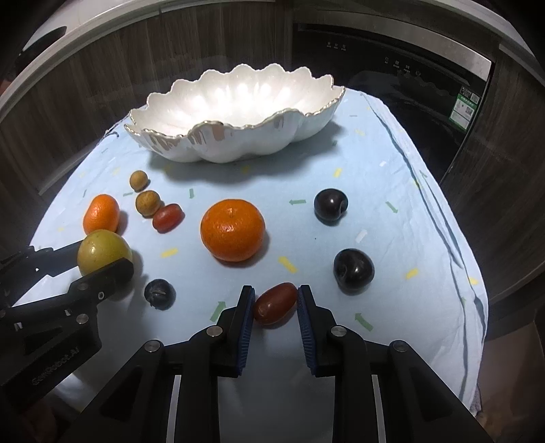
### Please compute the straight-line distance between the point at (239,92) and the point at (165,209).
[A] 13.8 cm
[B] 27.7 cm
B

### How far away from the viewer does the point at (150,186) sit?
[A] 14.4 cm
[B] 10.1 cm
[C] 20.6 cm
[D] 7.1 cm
C

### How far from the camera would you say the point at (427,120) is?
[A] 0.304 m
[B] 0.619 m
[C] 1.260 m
A

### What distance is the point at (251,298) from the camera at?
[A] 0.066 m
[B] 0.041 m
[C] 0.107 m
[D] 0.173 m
C

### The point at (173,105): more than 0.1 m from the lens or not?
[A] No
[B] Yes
B

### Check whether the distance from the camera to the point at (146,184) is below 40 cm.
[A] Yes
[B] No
A

